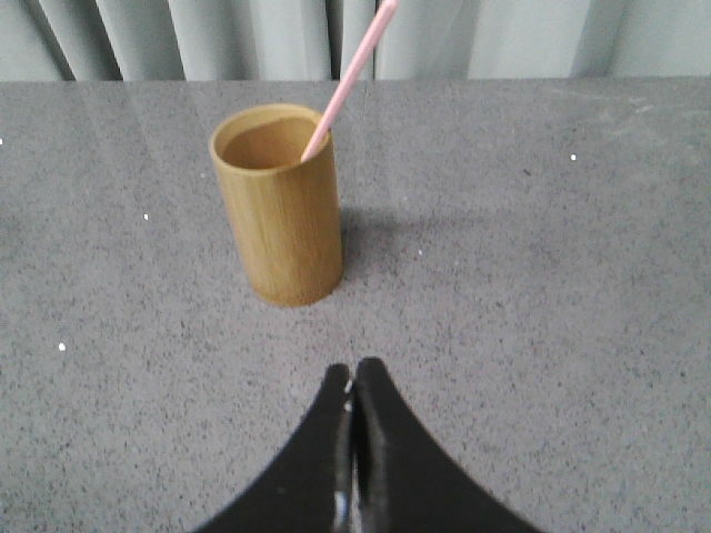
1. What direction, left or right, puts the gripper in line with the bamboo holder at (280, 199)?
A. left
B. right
A
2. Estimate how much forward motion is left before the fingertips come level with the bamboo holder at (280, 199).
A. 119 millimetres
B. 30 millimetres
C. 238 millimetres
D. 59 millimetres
C
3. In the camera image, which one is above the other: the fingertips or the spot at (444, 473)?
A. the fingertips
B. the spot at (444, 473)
A
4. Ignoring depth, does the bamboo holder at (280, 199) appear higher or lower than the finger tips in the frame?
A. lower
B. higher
B
